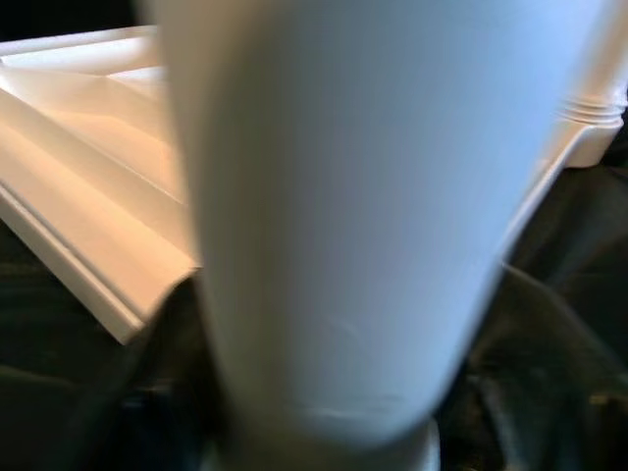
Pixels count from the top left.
How far away does pixel x=395, y=23 sit from the point where this was shot? 2.1 inches
Give the depth of pixel x=351, y=130 relative to the camera. 2.4 inches
Let me know whether pixel x=423, y=118 is farther from the camera than 5.4 inches. Yes or no? no
Pixel x=210, y=68 — depth? 2.2 inches
